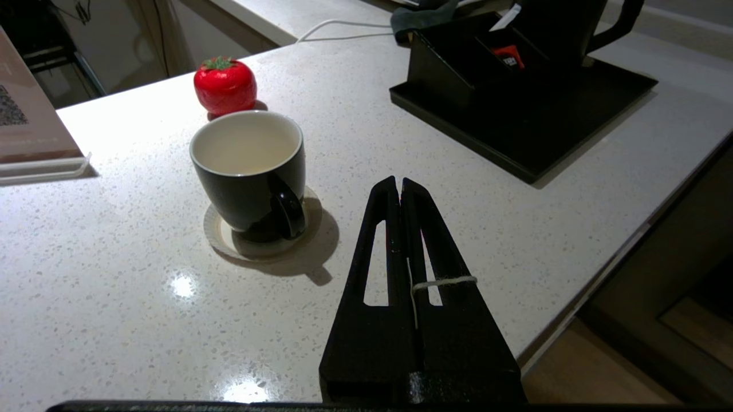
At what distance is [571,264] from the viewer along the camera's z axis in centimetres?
34.8

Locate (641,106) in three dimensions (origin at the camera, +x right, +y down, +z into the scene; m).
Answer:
(0.418, -0.162, 0.572)

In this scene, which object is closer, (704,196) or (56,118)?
(56,118)

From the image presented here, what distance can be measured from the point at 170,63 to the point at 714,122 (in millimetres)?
1756

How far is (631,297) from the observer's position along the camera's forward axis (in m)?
0.963

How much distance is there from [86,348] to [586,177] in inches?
20.14

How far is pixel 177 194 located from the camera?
0.391 meters

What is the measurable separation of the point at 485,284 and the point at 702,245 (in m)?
0.735

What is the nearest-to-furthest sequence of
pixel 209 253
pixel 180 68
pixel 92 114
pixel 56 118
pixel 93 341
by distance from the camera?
pixel 93 341 < pixel 209 253 < pixel 56 118 < pixel 92 114 < pixel 180 68

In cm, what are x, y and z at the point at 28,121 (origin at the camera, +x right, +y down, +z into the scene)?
(-34.8, -9.2, 37.9)

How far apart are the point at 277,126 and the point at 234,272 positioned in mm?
132

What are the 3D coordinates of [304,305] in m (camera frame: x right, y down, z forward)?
(-0.052, 0.076, 0.304)

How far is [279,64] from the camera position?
59.2 cm

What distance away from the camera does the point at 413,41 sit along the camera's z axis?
1.583 feet

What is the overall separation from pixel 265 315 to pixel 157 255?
0.403 feet

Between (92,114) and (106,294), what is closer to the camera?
(106,294)

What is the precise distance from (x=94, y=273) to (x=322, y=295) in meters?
0.197

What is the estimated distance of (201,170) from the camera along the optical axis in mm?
279

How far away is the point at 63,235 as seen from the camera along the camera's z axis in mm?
348

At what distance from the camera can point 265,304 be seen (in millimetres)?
303

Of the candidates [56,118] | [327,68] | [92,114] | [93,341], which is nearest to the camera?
[93,341]

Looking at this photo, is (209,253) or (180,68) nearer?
(209,253)

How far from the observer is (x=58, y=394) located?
250mm
